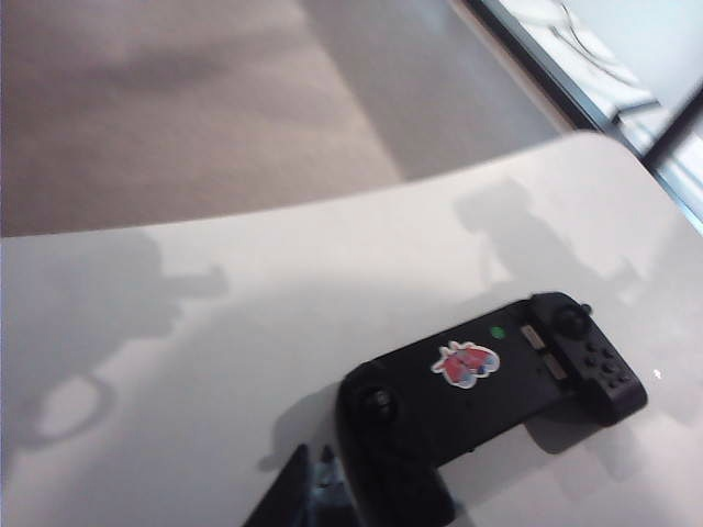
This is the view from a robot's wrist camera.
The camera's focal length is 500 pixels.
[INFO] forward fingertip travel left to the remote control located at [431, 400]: 0.189 meters
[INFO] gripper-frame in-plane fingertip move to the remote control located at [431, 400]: 0.055 meters to the right and 0.167 meters down
